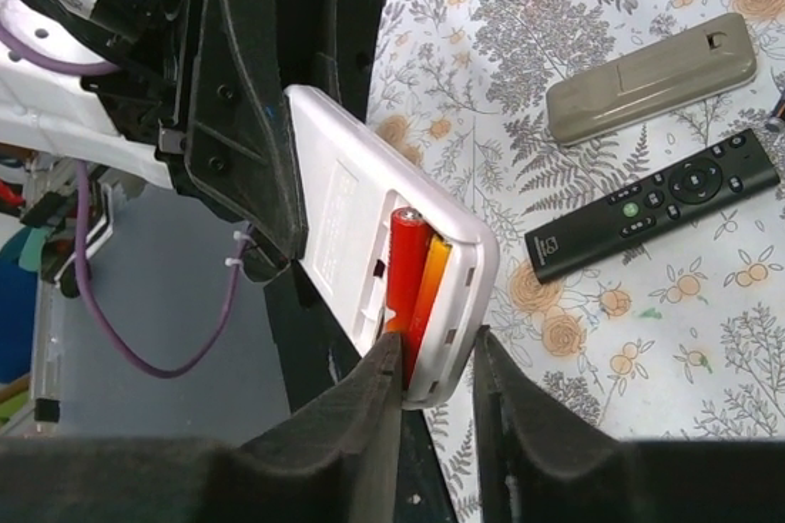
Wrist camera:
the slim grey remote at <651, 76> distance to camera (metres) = 0.36
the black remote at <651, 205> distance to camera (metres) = 0.34
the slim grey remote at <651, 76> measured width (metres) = 0.05
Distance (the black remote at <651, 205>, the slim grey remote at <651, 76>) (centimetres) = 9
